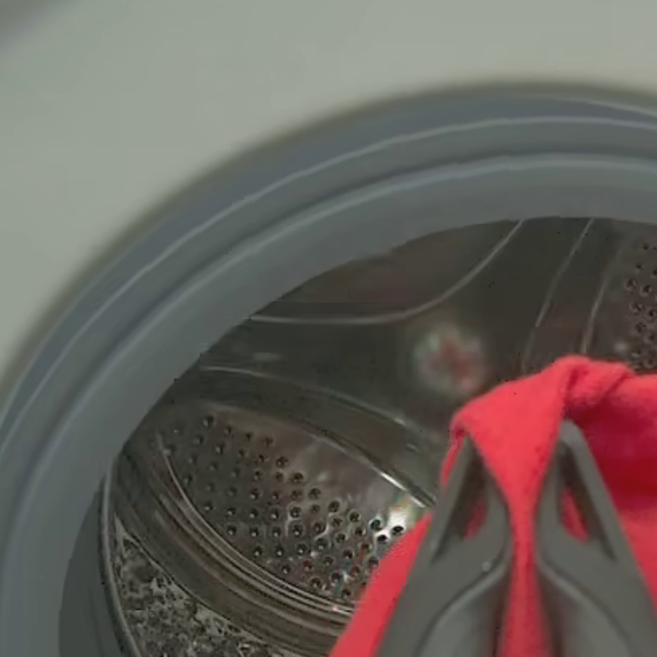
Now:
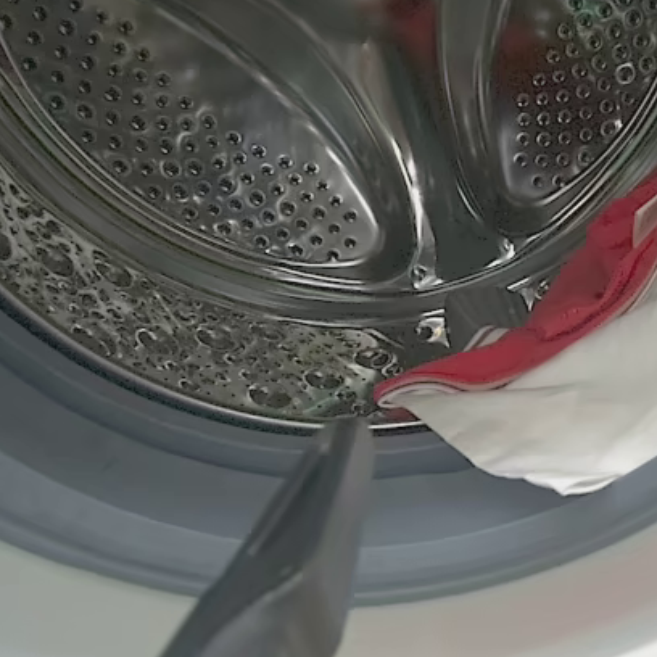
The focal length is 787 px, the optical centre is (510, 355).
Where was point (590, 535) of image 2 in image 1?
out of view
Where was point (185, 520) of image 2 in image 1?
out of view
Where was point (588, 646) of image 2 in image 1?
out of view
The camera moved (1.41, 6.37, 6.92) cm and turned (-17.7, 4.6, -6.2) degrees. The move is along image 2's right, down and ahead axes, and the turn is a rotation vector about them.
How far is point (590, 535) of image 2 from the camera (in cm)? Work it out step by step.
In image 1: out of view, so can't triangulate
Depth by eye: about 26.4 cm
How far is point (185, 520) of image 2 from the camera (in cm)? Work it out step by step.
In image 1: out of view, so can't triangulate
Depth by eye: about 23.0 cm
